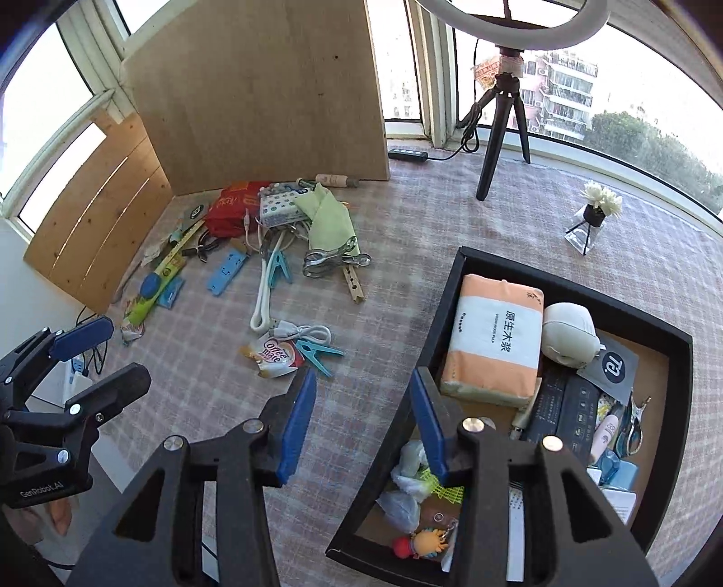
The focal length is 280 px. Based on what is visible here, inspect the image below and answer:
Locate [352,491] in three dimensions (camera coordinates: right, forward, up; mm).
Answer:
(-10, 223, -184)

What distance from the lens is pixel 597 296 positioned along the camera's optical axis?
210 millimetres

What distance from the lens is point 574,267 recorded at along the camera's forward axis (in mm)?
279

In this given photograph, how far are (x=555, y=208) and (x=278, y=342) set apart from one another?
1.402 feet

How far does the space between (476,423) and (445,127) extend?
1.589 ft

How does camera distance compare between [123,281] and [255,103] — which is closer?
[255,103]

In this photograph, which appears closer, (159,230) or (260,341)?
(260,341)

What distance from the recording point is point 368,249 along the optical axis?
1.149 ft

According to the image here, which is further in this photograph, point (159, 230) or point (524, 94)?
point (159, 230)

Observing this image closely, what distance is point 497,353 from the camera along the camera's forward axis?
0.21m

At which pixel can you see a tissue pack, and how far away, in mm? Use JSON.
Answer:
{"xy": [495, 339], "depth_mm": 216}

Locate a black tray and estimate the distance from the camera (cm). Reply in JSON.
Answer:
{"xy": [457, 271], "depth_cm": 25.9}

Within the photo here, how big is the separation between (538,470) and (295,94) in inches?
18.28

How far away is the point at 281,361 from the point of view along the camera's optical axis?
289 mm

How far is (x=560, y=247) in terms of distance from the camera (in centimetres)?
29.5

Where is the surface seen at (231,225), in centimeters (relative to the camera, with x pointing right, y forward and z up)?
(-20.8, 39.8, 12.1)

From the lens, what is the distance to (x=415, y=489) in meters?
0.19

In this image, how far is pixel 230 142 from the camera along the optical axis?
0.41 m

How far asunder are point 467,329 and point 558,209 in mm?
274
